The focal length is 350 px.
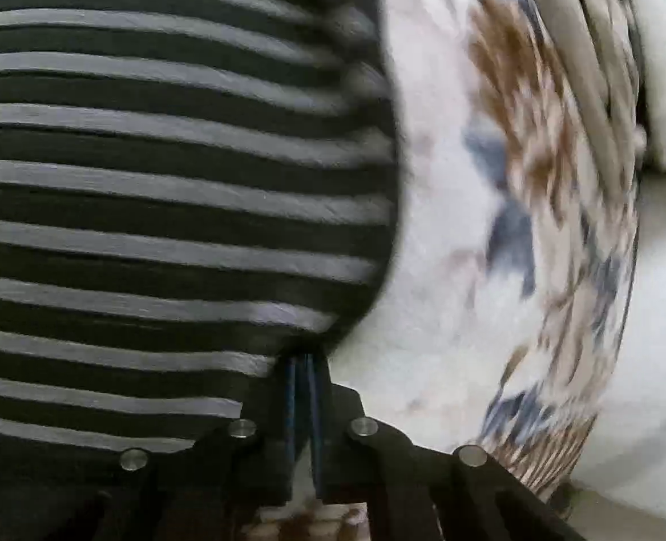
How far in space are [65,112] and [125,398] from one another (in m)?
0.082

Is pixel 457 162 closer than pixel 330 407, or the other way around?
pixel 330 407

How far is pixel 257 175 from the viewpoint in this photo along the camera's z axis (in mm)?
89

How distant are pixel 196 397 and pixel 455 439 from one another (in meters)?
0.132

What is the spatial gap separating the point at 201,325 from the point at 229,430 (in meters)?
0.032

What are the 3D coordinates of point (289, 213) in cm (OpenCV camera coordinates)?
(-1.2, -1.6, 9.5)

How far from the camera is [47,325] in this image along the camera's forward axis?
6.9cm

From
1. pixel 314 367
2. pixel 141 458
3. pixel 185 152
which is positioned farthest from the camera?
pixel 314 367

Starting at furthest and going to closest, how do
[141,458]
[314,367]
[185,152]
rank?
[314,367] → [185,152] → [141,458]

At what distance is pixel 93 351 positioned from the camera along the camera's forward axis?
0.251ft

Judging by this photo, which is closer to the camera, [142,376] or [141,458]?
[141,458]

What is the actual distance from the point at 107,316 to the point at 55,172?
1.60 inches

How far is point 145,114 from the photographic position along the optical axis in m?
0.072

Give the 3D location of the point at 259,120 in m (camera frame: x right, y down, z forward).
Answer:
(-0.020, -0.041, 0.087)

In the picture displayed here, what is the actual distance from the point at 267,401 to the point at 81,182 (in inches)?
3.01

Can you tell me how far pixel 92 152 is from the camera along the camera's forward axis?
6.7cm

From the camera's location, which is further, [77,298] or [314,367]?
[314,367]

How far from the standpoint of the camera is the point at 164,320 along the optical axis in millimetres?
85

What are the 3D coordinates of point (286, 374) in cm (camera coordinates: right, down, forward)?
(-1.4, 3.2, 10.2)

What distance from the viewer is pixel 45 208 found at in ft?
0.208

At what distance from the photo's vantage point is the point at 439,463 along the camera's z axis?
2.66 inches

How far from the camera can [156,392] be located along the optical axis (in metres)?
0.088

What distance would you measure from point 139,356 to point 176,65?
0.081 m
